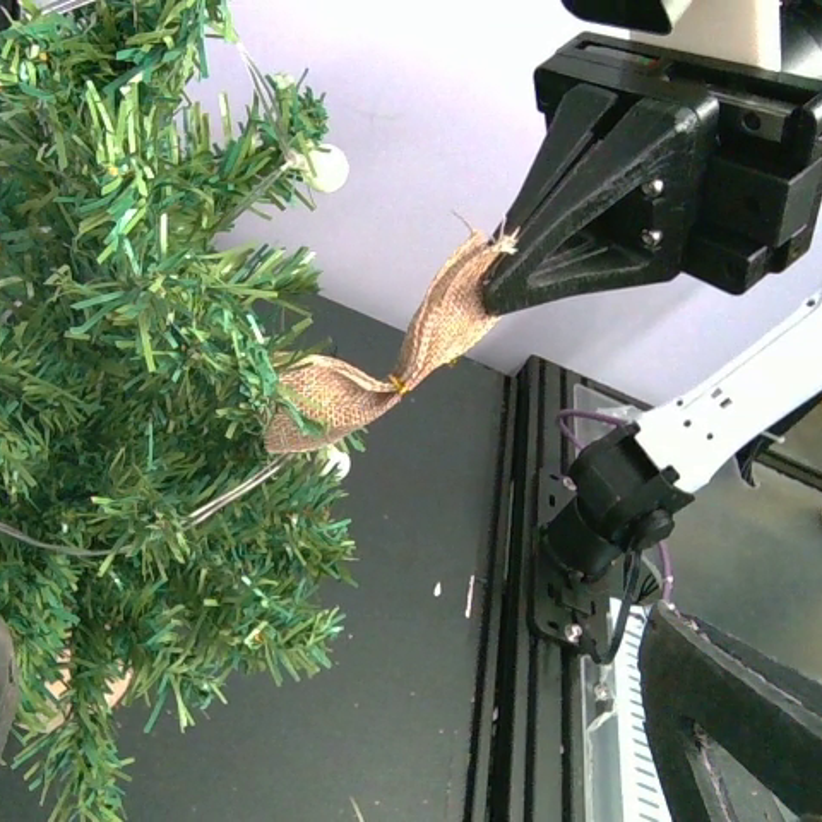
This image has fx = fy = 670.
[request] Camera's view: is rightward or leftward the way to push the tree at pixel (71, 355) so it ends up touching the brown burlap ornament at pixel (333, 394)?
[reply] rightward
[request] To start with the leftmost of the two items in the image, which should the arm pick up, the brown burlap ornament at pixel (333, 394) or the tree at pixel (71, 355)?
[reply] the tree
